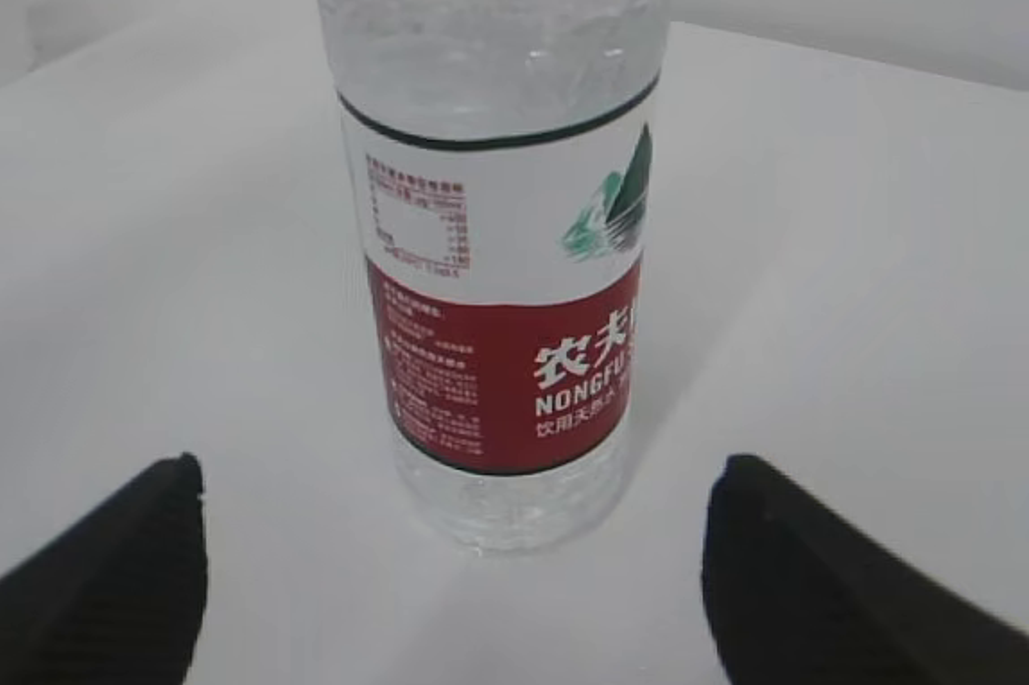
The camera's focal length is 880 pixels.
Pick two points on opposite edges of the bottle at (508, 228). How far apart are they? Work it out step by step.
Actual size ~ 5.7 cm
Endpoints: (359, 228), (642, 228)
Apparent size = 642 - 359 = 283 px
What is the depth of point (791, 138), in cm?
37.2
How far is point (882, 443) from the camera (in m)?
0.247
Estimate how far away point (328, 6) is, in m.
0.149
